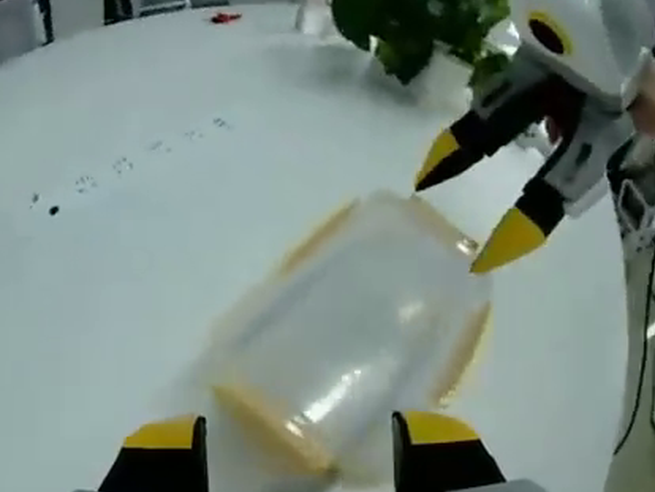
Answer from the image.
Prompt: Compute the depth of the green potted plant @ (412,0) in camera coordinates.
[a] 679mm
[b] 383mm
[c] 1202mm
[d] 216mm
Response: b

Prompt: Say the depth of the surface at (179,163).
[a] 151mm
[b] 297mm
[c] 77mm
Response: b

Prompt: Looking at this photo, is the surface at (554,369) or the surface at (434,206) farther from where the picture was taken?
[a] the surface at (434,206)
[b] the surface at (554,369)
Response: a

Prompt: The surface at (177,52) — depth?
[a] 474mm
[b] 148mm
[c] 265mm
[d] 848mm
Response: a

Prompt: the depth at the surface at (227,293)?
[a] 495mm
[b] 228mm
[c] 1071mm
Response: b

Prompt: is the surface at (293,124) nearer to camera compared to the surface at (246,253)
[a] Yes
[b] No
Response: b

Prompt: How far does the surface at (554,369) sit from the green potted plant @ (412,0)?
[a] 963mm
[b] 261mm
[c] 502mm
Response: c

